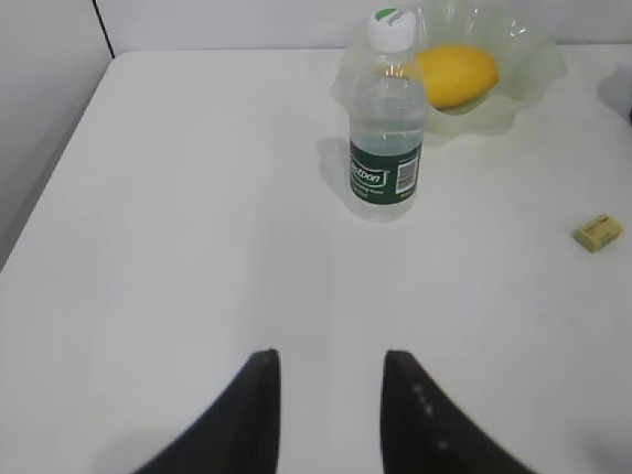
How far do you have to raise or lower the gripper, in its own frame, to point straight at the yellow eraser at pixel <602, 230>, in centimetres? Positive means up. -7.4
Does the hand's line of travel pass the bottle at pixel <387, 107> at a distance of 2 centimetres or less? No.
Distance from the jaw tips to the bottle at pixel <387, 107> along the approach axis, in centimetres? 30.0
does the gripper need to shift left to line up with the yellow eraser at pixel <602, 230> No.
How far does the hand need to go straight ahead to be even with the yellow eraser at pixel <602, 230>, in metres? 0.313
